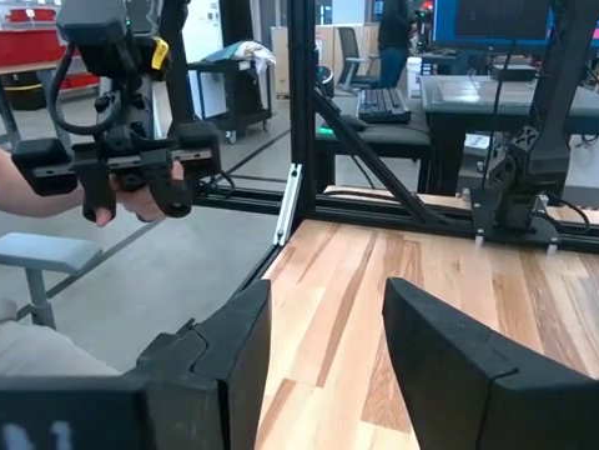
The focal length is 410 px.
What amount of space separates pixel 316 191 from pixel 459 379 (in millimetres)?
710

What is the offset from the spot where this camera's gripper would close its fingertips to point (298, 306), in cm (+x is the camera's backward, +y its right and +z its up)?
(-42.5, -0.9, -8.9)

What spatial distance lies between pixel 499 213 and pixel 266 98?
3674 mm

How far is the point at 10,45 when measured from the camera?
2384 millimetres

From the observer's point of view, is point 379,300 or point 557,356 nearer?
point 557,356

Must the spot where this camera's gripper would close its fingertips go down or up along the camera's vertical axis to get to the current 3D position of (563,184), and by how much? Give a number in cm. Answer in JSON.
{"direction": "up", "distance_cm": 8.0}

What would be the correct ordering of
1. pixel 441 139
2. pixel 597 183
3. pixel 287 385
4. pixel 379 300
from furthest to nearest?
pixel 597 183 > pixel 441 139 > pixel 379 300 > pixel 287 385

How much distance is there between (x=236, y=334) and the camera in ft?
0.239

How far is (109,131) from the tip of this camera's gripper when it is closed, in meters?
0.324

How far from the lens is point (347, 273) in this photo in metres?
0.606

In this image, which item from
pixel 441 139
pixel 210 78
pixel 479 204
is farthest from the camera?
pixel 210 78

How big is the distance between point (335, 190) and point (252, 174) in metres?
2.516

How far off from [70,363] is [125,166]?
485mm

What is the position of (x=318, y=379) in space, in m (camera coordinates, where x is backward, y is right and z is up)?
(-0.425, 0.020, -0.162)

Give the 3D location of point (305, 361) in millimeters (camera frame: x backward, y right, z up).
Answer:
(-447, 6, -151)

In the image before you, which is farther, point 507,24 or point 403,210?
point 507,24

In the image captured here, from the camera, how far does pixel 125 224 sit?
8.741 feet

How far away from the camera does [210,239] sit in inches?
96.94

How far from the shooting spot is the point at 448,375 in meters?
0.070

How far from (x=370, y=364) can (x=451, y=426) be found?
39.3 centimetres

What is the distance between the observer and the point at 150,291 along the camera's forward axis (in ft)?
6.505

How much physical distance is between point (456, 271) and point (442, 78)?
1006mm

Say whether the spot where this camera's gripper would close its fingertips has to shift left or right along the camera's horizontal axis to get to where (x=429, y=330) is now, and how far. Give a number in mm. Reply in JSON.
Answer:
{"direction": "right", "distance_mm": 17}

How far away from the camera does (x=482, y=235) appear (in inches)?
26.18

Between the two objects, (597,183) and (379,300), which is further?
(597,183)

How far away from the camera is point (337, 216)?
29.83 inches

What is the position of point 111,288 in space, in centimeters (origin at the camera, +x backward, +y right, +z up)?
(-200.8, -94.9, -31.8)
